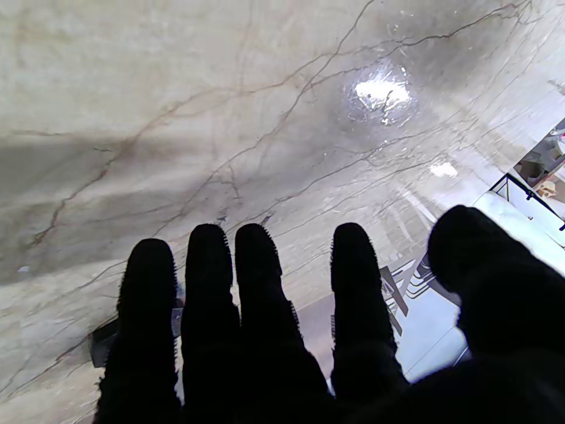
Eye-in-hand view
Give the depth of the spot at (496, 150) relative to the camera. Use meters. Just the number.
0.575
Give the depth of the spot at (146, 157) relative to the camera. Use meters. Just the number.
0.164
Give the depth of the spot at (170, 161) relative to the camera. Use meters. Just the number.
0.175
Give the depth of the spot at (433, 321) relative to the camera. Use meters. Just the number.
0.954
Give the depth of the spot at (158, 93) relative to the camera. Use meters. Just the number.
0.142
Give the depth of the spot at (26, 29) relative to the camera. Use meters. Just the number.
0.101
